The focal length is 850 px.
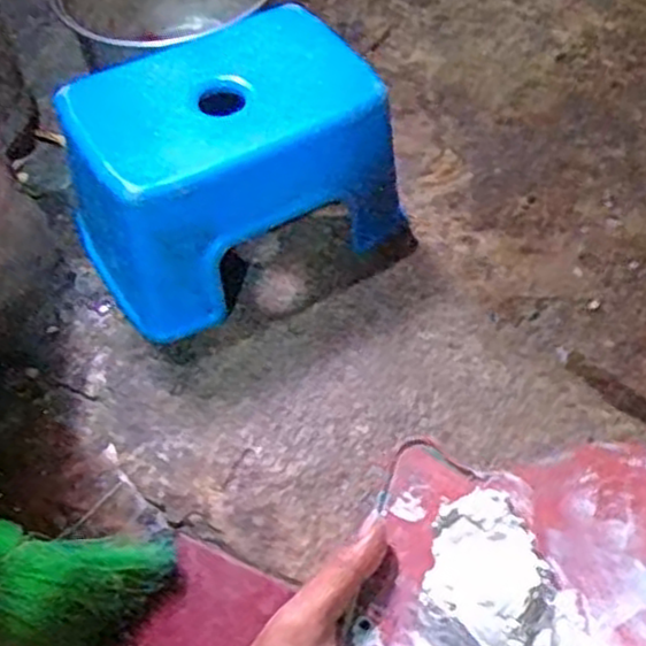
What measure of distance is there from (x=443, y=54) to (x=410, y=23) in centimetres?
6.6

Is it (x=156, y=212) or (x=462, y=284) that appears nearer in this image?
(x=156, y=212)

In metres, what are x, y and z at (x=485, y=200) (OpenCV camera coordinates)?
(0.161, -0.121, 0.841)

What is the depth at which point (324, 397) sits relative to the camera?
2.323 ft

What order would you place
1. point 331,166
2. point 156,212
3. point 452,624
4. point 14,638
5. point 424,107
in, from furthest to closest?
point 424,107, point 331,166, point 156,212, point 14,638, point 452,624

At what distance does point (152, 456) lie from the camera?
2.248ft

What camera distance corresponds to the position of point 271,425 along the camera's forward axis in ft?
2.281

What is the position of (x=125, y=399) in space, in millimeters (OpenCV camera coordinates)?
(-168, 65, 716)

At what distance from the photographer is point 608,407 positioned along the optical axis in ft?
2.323

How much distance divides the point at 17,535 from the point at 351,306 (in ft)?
1.144

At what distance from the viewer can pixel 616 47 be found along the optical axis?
0.946 m

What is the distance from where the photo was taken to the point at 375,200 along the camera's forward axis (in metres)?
0.791

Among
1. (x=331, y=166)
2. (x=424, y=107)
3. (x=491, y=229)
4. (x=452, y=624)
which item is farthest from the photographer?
(x=424, y=107)

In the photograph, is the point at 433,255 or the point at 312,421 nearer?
the point at 312,421

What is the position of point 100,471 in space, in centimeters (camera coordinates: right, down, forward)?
(-18.2, 12.2, 68.8)

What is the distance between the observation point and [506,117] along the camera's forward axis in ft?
2.949

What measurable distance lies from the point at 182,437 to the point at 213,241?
0.165 m

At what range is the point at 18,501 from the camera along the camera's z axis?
667mm

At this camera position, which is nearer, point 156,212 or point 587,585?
point 587,585

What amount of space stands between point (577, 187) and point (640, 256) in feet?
0.310

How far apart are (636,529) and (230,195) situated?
450mm

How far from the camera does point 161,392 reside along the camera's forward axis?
0.718 metres

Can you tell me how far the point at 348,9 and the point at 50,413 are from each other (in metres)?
0.594
